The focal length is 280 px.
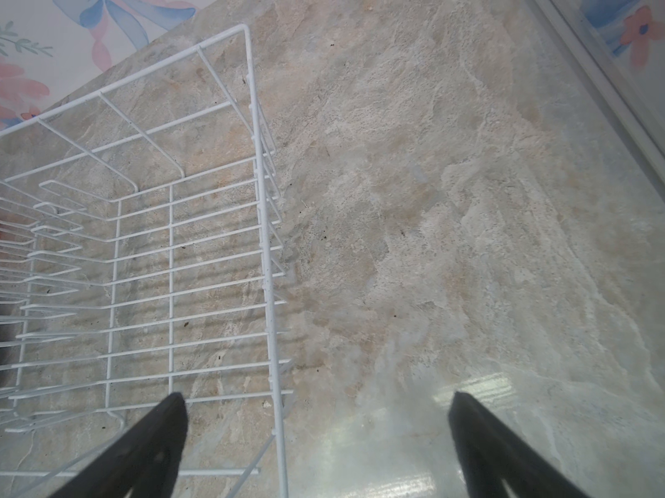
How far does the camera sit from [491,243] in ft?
0.846

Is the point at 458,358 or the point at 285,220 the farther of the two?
the point at 285,220

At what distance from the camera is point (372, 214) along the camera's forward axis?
0.946 ft

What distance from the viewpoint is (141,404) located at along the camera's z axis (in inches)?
11.82

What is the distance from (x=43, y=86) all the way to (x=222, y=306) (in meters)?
0.498

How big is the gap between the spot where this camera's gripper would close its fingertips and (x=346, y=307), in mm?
182

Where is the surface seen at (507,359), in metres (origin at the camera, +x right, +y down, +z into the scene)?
(0.143, 0.085, 0.237)

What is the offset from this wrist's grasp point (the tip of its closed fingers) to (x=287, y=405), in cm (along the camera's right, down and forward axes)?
(-3.8, 9.1, 17.4)

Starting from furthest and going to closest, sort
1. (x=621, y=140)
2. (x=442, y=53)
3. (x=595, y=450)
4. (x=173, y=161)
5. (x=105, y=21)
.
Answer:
(x=105, y=21), (x=173, y=161), (x=442, y=53), (x=621, y=140), (x=595, y=450)

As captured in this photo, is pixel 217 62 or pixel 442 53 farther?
pixel 217 62

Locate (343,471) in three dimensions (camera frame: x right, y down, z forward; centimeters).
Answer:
(0.9, 18.3, 24.6)

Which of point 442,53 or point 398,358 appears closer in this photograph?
point 398,358

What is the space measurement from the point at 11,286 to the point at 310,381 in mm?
479

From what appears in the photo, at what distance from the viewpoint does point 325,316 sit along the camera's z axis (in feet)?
0.912

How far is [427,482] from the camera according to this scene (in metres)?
0.231

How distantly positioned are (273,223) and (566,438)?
304 mm

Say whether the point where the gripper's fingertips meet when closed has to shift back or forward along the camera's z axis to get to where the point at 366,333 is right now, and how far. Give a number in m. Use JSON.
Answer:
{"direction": "forward", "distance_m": 0.172}

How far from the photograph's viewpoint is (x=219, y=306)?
30.7 cm

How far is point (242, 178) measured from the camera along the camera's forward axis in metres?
0.334

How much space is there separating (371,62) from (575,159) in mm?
223

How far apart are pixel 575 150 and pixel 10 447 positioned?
2.311 ft

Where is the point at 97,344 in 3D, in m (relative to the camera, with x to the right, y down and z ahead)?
(-0.293, 0.112, 0.333)

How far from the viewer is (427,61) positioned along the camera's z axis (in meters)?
0.310

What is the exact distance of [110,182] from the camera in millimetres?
386

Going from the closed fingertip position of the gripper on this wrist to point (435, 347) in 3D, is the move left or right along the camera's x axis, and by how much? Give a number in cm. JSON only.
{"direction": "right", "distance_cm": 9.6}

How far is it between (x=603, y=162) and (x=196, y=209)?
0.412 meters

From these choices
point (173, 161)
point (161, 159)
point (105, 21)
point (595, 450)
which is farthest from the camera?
point (105, 21)
